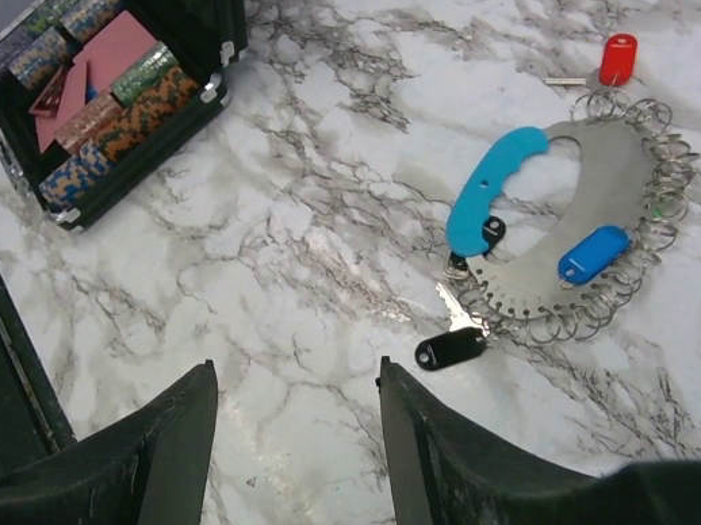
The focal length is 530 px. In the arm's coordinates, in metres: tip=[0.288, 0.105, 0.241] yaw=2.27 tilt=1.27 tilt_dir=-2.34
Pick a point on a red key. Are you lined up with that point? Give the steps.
Red key: pixel (620, 50)
Going straight down, the gripper lands at: (415, 457)
Gap right in the picture ≈ 0.174 m
Gap up in the picture ≈ 0.277 m
Picture right, in the arm's axes = (cos(yaw), sin(yaw)) = (cos(2.27), sin(2.27)) = (-0.644, 0.765)
Picture up, in the arm's axes = (-sin(yaw), cos(yaw)) = (-0.765, -0.644)
Move = gap right · picture right + gap up · picture up = 0.174 · (-0.644, 0.765) + 0.277 · (-0.765, -0.644) = (-0.324, -0.045) m
New position = tip + move = (0.288, 0.105) + (-0.324, -0.045) = (-0.036, 0.060) m
Length of the move = √((-0.324)² + (-0.045)²) = 0.327 m
Lined up (within 0.02 m)? 0.327 ≥ 0.02, so no
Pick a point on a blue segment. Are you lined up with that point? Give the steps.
Blue segment: pixel (524, 142)
Going straight down, the gripper lands at: (415, 457)
Gap right in the picture ≈ 0.100 m
Gap up in the picture ≈ 0.223 m
Picture right, in the arm's axes = (cos(yaw), sin(yaw)) = (cos(2.27), sin(2.27)) = (-0.644, 0.765)
Picture up, in the arm's axes = (-sin(yaw), cos(yaw)) = (-0.765, -0.644)
Move = gap right · picture right + gap up · picture up = 0.100 · (-0.644, 0.765) + 0.223 · (-0.765, -0.644) = (-0.235, -0.067) m
New position = tip + move = (0.288, 0.105) + (-0.235, -0.067) = (0.053, 0.038) m
Length of the move = √((-0.235)² + (-0.067)²) = 0.244 m
Lined up (within 0.02 m)? 0.244 ≥ 0.02, so no
